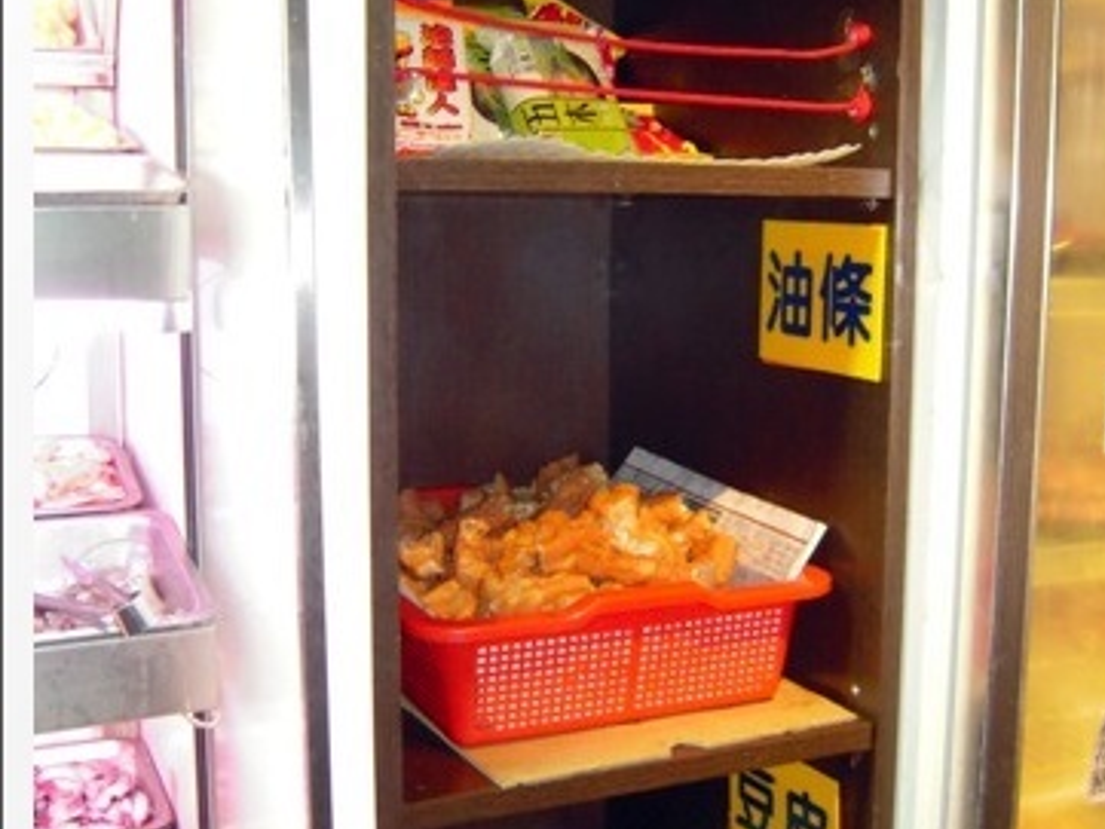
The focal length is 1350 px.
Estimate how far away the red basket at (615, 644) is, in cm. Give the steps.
Endpoints: (400, 623), (829, 593)
Physical span: about 36.6 cm
Span in the image = sqrt((829 - 400)^2 + (623 - 593)^2) = 430 px
Depth = focal length * physical span / span in the image = 1350 * 36.6 / 430 = 114.9 cm
